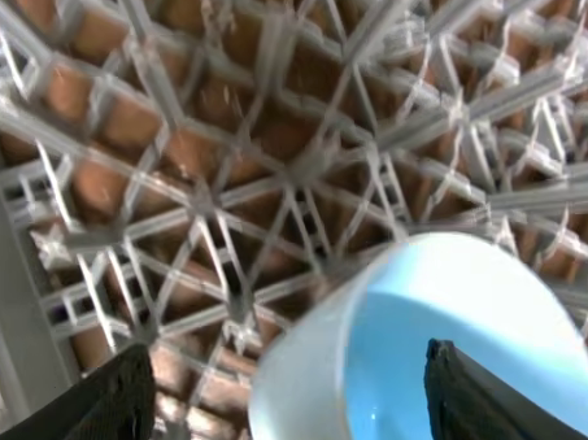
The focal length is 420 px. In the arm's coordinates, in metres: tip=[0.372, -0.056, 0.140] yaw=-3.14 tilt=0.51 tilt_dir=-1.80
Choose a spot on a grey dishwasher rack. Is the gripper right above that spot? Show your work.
Grey dishwasher rack: pixel (194, 188)
Going straight down, the gripper lands at: (249, 305)
Gap right in the picture ≈ -0.031 m
Gap up in the picture ≈ 0.064 m
Picture right, in the arm's axes = (cos(yaw), sin(yaw)) = (cos(-3.14), sin(-3.14)) = (-1.000, -0.002)
Picture up, in the arm's axes = (-sin(yaw), cos(yaw)) = (0.002, -1.000)
Move = gap right · picture right + gap up · picture up = -0.031 · (-1.000, -0.002) + 0.064 · (0.002, -1.000) = (0.031, -0.064) m
Goal = tip + move = (0.372, -0.056) + (0.031, -0.064) = (0.403, -0.120) m
Distance to move = √(0.031² + (-0.064)²) = 0.071 m
Lined up (within 0.02 m)? 0.071 ≥ 0.02, so no
